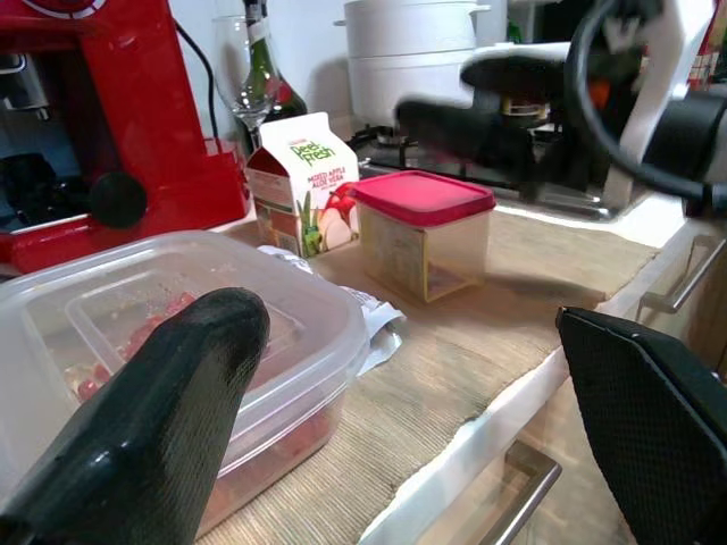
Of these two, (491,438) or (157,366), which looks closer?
(157,366)

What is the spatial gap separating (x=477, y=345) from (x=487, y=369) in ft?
0.068

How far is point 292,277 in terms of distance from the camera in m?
0.224

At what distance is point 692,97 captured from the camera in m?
0.183

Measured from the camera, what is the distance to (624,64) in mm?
184

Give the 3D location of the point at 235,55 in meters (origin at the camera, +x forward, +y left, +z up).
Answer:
(0.594, 0.169, 0.286)

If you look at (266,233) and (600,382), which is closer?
(600,382)

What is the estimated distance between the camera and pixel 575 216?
0.422 m

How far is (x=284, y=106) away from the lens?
600mm

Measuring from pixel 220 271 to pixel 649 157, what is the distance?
0.686 feet

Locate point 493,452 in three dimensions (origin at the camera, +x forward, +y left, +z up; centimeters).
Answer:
(22.8, -6.3, -8.8)

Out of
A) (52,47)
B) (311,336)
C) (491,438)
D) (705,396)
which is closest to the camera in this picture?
(705,396)

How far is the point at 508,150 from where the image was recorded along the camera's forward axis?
244 millimetres

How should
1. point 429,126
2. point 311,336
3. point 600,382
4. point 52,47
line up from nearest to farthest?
1. point 600,382
2. point 311,336
3. point 429,126
4. point 52,47

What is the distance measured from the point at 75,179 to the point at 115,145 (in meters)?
0.111

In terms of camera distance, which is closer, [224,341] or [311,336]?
[224,341]

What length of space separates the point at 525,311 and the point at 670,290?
0.269 m

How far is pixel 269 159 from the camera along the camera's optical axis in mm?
357

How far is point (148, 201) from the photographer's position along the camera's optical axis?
0.418 metres

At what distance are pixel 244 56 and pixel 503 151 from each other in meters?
0.467

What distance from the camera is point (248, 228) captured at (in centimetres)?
44.8

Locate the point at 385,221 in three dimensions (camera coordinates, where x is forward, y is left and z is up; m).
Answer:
(0.297, -0.012, 0.034)

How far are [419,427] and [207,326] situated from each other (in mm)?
151
